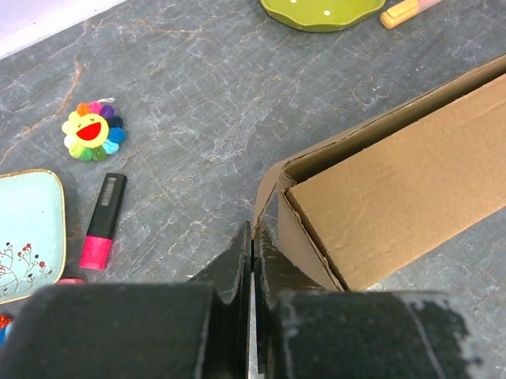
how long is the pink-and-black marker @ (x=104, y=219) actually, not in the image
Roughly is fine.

Approximately 10 centimetres.

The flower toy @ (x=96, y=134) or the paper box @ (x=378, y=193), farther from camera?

I'd go with the flower toy.

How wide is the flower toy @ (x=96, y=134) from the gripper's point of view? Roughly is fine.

Probably around 6 centimetres.

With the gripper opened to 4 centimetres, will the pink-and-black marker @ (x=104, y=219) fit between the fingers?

yes

